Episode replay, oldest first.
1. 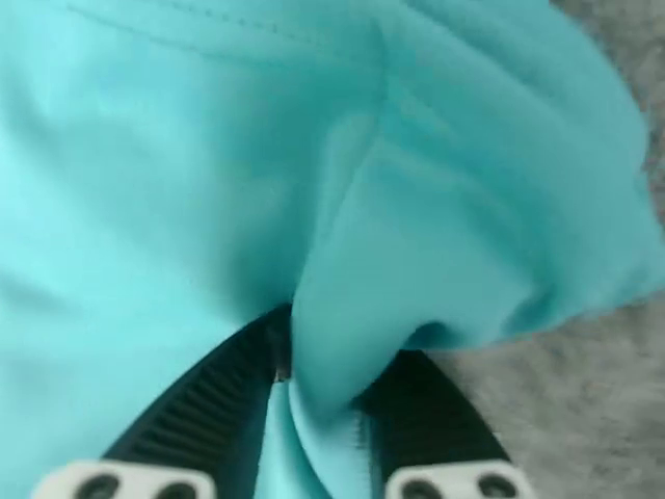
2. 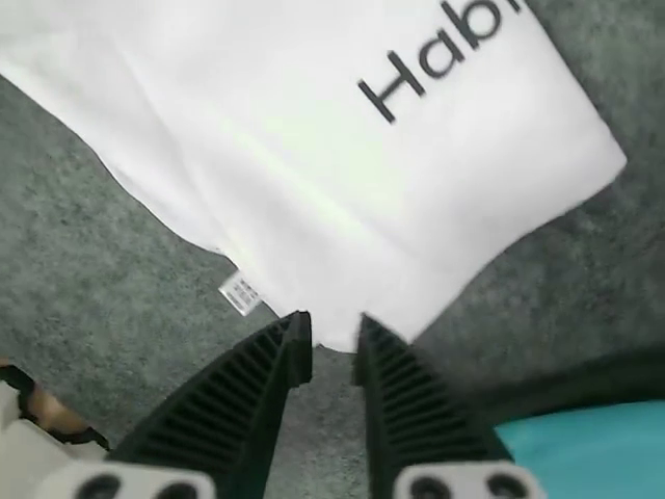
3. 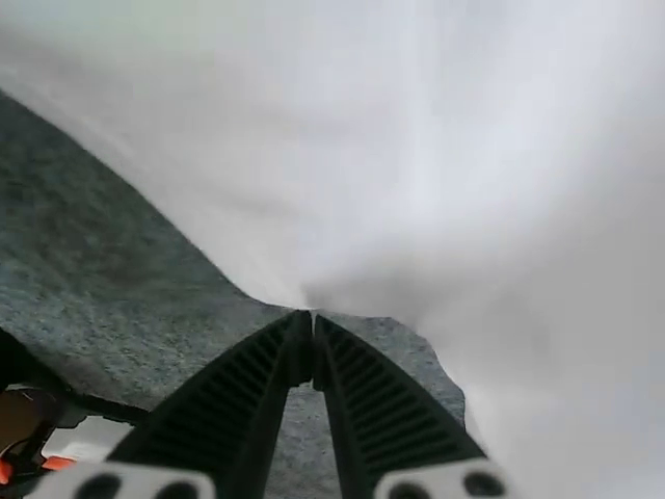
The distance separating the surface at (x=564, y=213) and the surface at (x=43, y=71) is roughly 13 cm.
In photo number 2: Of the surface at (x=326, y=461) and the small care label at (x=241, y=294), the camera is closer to the small care label at (x=241, y=294).
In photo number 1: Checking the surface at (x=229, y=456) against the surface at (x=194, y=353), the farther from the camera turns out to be the surface at (x=194, y=353).
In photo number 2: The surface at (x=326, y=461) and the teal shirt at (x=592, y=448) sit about 13 cm from each other.
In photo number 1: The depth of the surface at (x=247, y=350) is 11 cm.
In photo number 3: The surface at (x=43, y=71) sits 11 cm from the camera.
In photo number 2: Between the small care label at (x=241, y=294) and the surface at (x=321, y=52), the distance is 11 cm.
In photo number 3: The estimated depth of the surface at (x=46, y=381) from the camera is 23 cm.
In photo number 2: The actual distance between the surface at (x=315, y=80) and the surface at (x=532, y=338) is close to 15 cm.
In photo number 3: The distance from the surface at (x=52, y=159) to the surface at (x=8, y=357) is 13 cm.
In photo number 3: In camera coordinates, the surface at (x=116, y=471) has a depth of 7 cm.
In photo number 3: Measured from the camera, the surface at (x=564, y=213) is 12 cm away.
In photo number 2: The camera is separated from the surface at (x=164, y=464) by 8 cm.
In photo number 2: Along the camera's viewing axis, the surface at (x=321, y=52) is 17 cm out.
